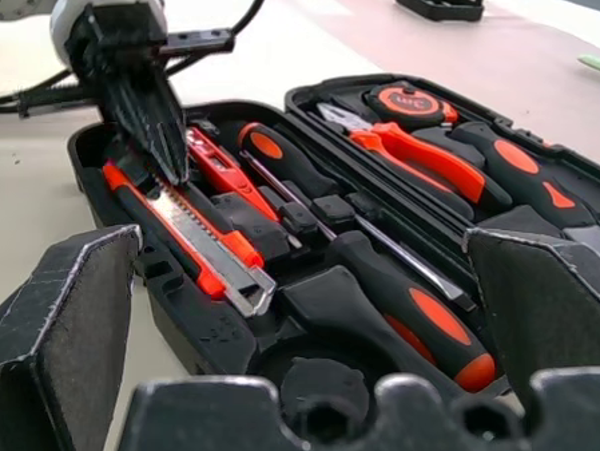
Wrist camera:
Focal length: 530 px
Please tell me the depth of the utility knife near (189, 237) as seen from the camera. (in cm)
23.5 centimeters.
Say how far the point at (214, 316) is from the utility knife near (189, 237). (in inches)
1.8 inches.
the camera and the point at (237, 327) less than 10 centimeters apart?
No.
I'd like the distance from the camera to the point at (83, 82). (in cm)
27.2 centimeters.
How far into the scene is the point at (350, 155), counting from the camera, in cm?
32.0 centimeters.
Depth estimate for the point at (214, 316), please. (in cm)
20.6 centimeters.
